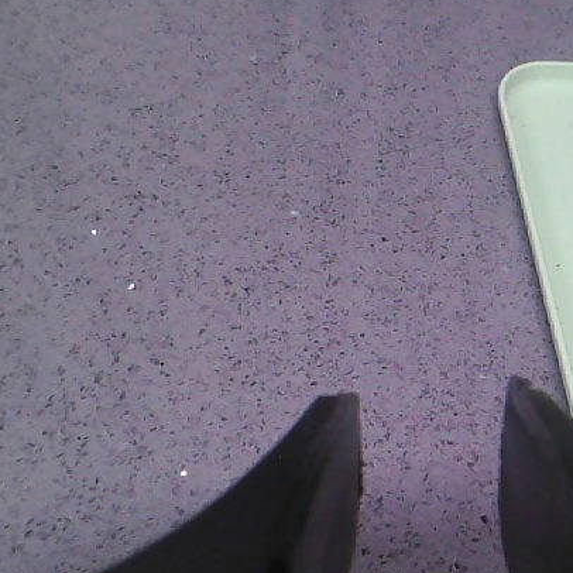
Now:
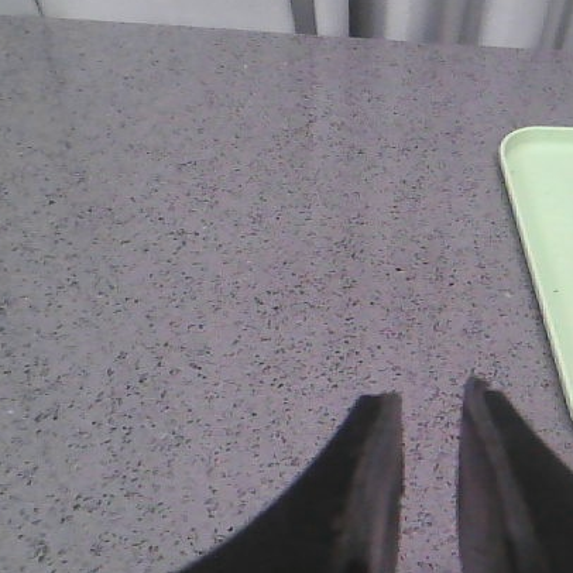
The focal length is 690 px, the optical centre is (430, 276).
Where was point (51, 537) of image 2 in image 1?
[2, 569]
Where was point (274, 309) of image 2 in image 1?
[245, 291]
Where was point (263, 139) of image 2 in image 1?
[229, 75]
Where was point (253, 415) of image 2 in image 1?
[223, 420]
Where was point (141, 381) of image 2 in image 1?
[97, 381]
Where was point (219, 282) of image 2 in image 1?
[182, 258]
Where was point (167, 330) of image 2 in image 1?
[124, 319]
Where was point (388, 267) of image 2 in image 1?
[373, 237]
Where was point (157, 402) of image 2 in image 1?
[115, 407]
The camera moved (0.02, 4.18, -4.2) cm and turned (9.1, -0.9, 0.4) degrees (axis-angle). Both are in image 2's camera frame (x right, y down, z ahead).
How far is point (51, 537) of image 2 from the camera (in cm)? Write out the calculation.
Match in image 1: (2, 569)
Lens distortion: small
Without the rotation = (2, 569) rotated by (-9.1, 0.9, -0.4) degrees = (-17, 708)
Parallax in y = 708 - 537 = 171 px
Pixels from centre = 708 - 276 = 432 px
Depth = (focal length * move down - pixels from centre * move ahead) / parallax = (690 * 4.18 - 432 * (-4.2)) / 171 = (2884.2 - (-1814.4)) / 171 = 4698.6 / 171 = 27.5 cm
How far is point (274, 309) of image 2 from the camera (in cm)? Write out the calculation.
Match in image 1: (245, 291)
Lens distortion: small
Without the rotation = (245, 291) rotated by (-9.1, 0.9, -0.4) degrees = (254, 403)
Parallax in y = 403 - 309 = 94 px
Pixels from centre = 403 - 276 = 127 px
Depth = (focal length * move down - pixels from centre * move ahead) / parallax = (690 * 4.18 - 127 * (-4.2)) / 94 = (2884.2 - (-533.4)) / 94 = 3417.6 / 94 = 36.4 cm
